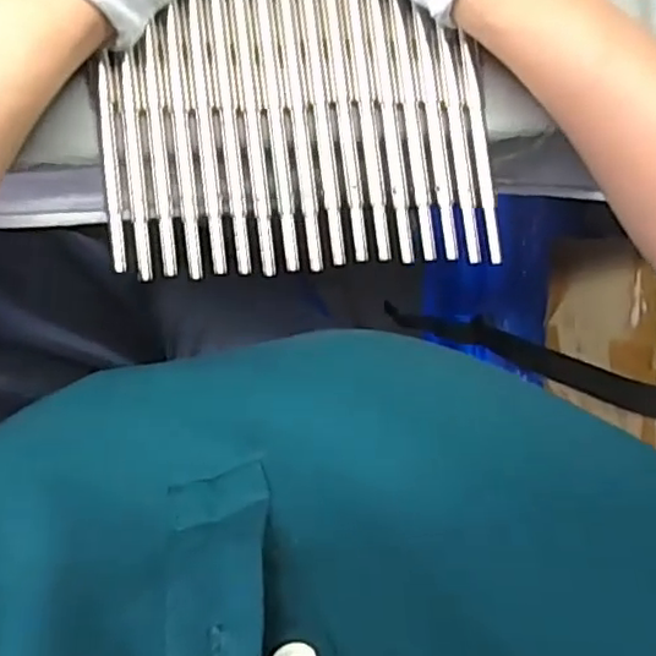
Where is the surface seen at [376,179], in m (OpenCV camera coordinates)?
(0.021, -0.065, 0.321)

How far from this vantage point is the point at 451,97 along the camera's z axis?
32.6 cm

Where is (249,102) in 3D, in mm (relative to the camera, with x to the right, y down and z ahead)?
(-33, -96, 309)

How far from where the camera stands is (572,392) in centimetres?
65.0

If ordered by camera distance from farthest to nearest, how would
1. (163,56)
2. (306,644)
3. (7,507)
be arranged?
(163,56) → (7,507) → (306,644)

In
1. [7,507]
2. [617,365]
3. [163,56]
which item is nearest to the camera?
[7,507]

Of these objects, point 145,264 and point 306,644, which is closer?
point 306,644

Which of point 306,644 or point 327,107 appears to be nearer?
point 306,644

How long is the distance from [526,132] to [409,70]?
0.206 ft

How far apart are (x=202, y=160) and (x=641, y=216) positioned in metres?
0.184

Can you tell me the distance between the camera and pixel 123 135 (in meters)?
0.300

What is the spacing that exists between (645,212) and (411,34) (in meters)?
0.125

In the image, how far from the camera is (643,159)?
294mm

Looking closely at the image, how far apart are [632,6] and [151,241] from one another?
0.246 metres

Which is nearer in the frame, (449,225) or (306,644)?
(306,644)

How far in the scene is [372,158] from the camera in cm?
32.1

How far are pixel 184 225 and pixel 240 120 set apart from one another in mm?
50

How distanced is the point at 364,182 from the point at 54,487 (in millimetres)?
179

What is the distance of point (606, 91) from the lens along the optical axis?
0.932 feet

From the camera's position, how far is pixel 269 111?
31.1 cm

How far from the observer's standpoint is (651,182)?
0.298 m

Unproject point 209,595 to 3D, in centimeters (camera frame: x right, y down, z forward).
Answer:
(-2.6, 5.8, 17.3)

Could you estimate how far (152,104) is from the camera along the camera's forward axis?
302mm
